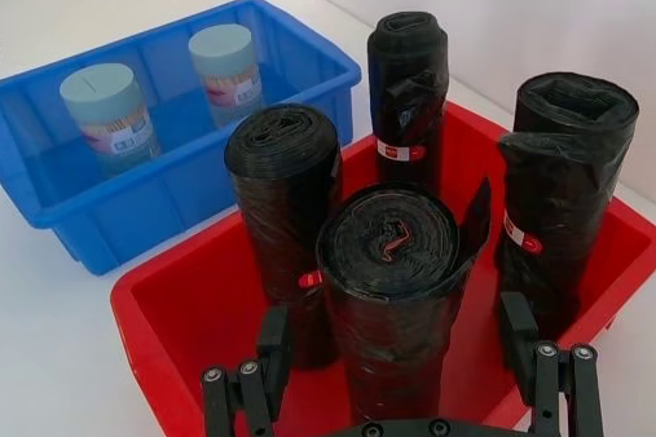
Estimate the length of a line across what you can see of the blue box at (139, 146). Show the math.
True span ≈ 23.8 cm
Endpoints: (7, 192), (359, 72)
Apparent span = sqrt((359 - 7)^2 + (192 - 72)^2) = 372 px
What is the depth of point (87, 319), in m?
0.322
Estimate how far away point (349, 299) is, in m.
0.148
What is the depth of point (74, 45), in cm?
55.0
